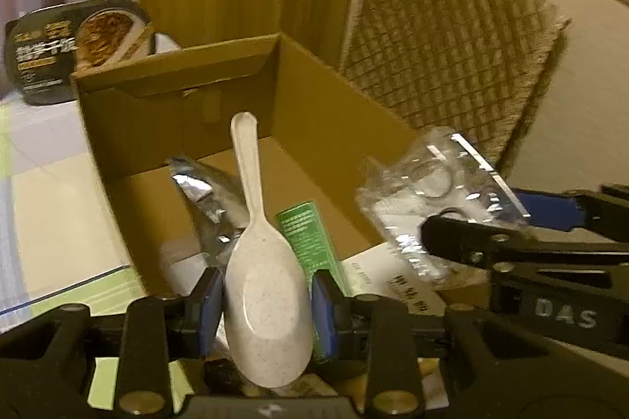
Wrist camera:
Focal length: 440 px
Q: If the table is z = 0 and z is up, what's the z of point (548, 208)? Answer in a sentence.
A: Point (548, 208) is 18 cm above the table.
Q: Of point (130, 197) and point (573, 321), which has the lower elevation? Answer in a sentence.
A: The one that's lower is point (130, 197).
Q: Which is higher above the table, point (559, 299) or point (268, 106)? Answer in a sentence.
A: Of point (559, 299) and point (268, 106), point (559, 299) is higher.
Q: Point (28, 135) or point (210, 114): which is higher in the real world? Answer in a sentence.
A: The one that's higher is point (210, 114).
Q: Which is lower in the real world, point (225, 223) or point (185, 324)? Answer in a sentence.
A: Of point (225, 223) and point (185, 324), point (225, 223) is lower.
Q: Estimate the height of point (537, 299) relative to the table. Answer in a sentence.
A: Measured up from the table, point (537, 299) is at 21 cm.
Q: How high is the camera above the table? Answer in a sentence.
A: The lens's height over the table is 30 cm.
